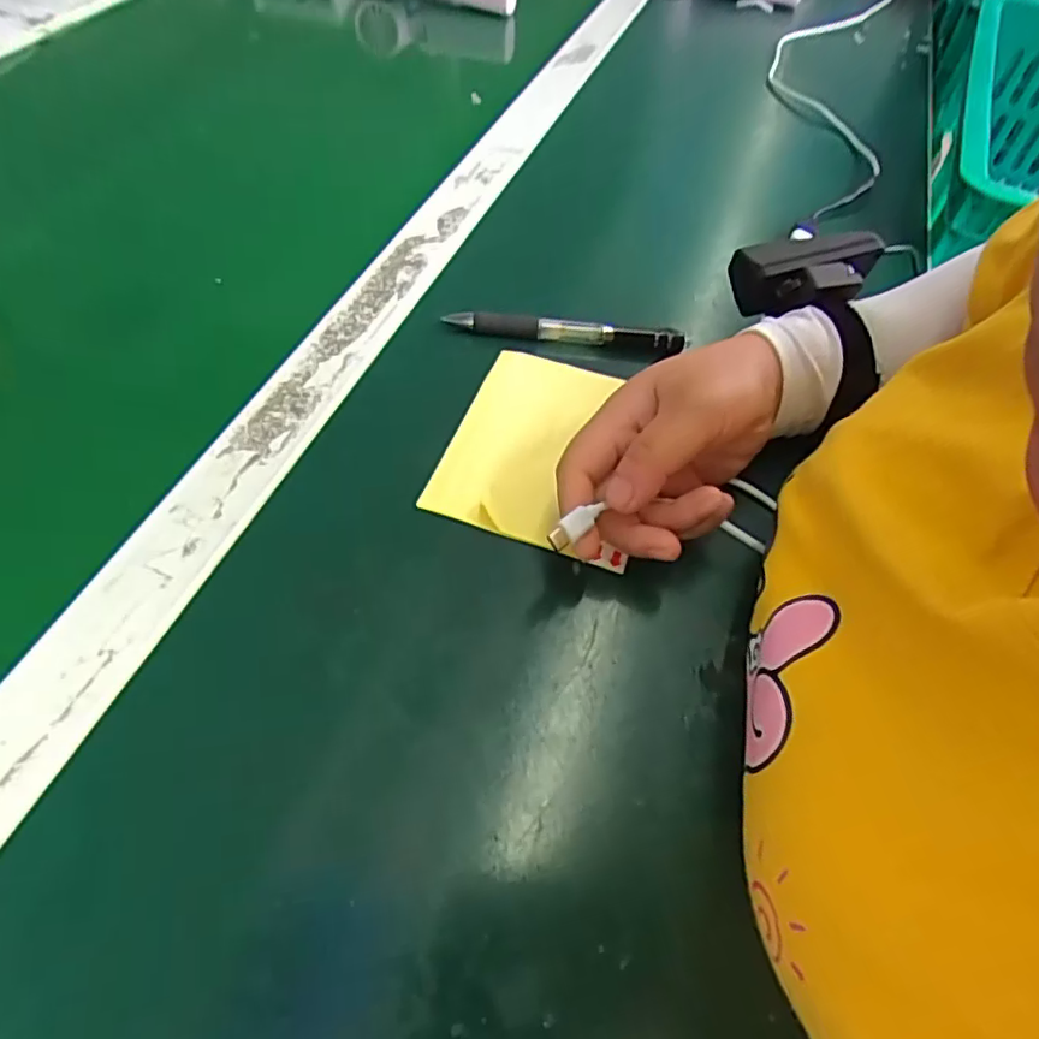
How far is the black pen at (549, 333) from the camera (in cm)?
40.8
